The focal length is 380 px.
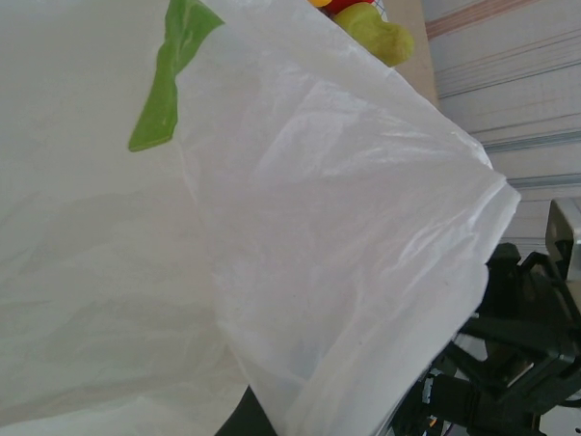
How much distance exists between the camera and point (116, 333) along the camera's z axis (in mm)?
249

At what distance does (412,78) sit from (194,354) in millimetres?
496

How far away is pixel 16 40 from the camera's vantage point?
213mm

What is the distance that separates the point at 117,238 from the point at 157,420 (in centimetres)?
13.4

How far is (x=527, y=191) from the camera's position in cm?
66.0

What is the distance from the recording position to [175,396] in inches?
10.93

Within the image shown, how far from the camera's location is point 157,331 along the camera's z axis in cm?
26.9

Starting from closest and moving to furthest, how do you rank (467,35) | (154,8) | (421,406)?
(154,8) → (421,406) → (467,35)

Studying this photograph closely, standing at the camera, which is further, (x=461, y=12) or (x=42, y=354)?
(x=461, y=12)

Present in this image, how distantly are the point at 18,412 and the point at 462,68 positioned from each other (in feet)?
2.40

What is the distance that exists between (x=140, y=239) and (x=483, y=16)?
0.64 metres

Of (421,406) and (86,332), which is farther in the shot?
(421,406)

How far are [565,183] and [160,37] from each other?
656 millimetres

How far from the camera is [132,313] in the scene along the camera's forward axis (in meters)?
0.26

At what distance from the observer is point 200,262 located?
0.30 meters

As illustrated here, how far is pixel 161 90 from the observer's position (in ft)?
0.89

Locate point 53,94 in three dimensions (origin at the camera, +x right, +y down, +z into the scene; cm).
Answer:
(-14.4, -7.5, 22.5)

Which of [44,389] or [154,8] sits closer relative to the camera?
[44,389]

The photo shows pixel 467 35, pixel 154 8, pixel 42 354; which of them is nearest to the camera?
pixel 42 354

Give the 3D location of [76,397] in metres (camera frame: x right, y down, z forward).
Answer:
(-0.133, 0.112, 0.230)

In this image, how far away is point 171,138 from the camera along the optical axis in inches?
10.96

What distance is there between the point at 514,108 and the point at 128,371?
0.67m

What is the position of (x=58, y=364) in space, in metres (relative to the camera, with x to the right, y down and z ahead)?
(-0.140, 0.088, 0.223)
